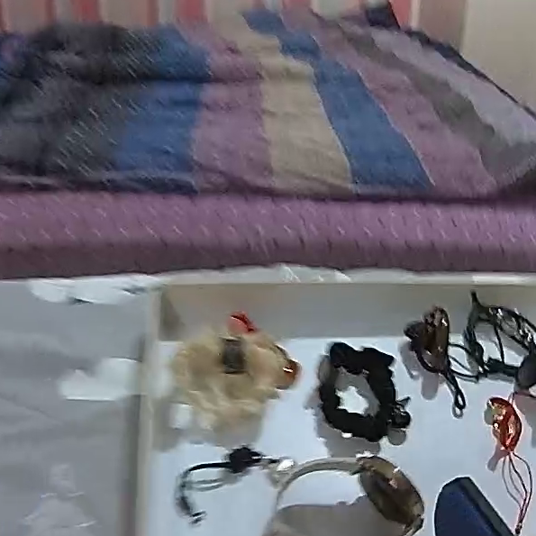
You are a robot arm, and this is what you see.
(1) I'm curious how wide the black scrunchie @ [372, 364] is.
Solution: 57 mm
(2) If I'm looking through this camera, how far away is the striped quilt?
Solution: 1373 mm
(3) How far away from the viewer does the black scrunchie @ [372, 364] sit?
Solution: 356 mm
